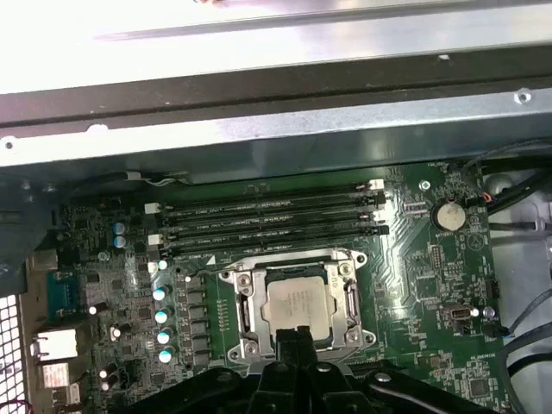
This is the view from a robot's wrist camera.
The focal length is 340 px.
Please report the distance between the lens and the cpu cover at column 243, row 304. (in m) 0.232 m
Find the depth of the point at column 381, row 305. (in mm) 239 mm
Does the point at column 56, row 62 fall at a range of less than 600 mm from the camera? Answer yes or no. yes
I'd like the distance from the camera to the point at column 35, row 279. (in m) 0.209 m
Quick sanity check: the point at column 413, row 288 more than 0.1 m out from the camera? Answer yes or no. yes
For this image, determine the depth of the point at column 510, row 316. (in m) 0.255 m
